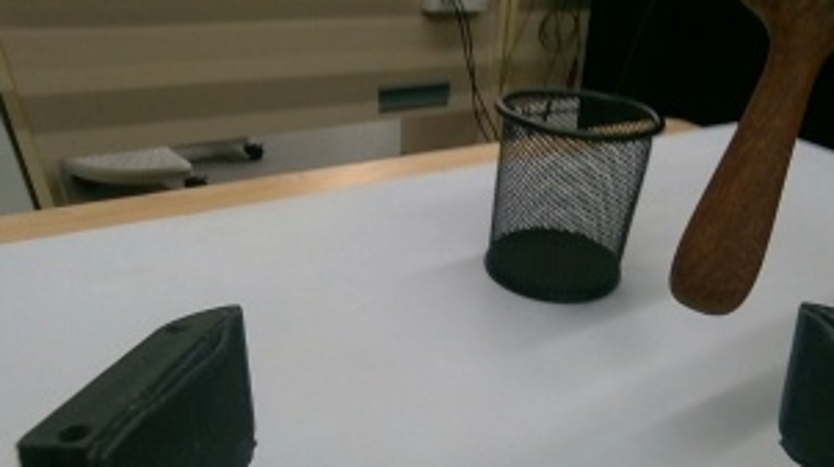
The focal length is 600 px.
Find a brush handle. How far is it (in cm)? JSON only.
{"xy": [716, 266], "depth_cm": 21.6}
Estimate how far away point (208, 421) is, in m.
0.080
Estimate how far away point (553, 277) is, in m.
0.332
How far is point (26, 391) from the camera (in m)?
0.254
